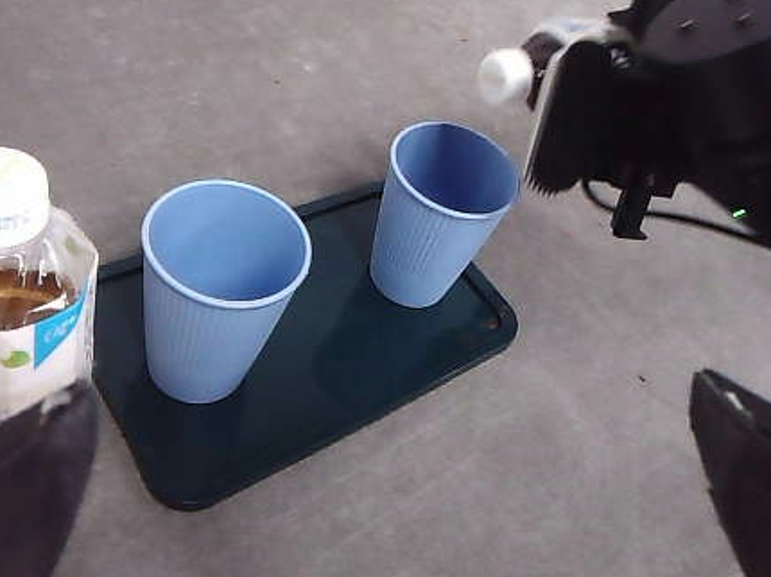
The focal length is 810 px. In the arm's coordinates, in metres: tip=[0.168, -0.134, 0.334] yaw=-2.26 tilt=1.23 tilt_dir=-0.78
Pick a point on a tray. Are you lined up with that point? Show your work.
Tray: at (350, 355)
Where the gripper would land if it went straight down: below the picture
Gap right in the picture ≈ 0.046 m
Gap up in the picture ≈ 0.256 m
Picture right, in the arm's axes = (cos(yaw), sin(yaw)) = (cos(-2.26), sin(-2.26)) = (-0.636, -0.772)
Picture up, in the arm's axes = (-sin(yaw), cos(yaw)) = (0.772, -0.636)
Move = gap right × picture right + gap up × picture up = 0.046 × (-0.636, -0.772) + 0.256 × (0.772, -0.636) = (0.168, -0.198) m
New position = tip + move = (0.168, -0.134) + (0.168, -0.198) = (0.336, -0.332) m
Distance to move = √(0.168² + (-0.198)²) = 0.260 m
Lined up (within 0.02 m)? 0.260 ≥ 0.02, so no
